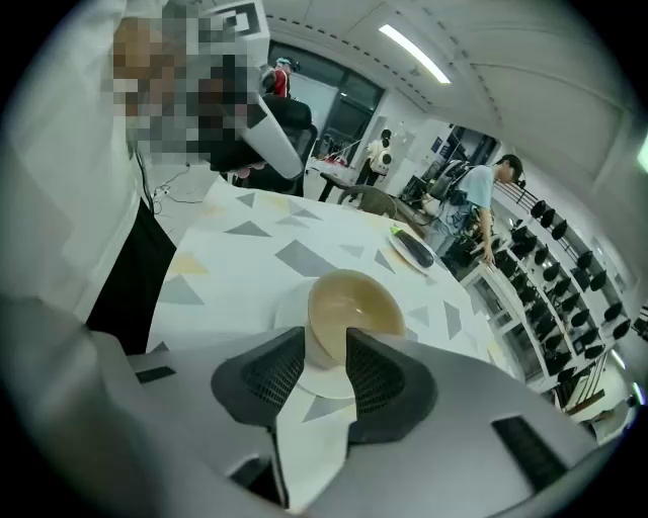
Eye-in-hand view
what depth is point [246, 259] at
206 millimetres.
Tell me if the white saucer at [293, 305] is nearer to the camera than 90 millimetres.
No.
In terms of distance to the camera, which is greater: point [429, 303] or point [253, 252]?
Point [429, 303].
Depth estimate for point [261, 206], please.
316 millimetres.
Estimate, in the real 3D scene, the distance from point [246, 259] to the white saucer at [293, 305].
95 millimetres.
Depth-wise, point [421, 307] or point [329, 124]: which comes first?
Point [421, 307].
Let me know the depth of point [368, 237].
396 millimetres.
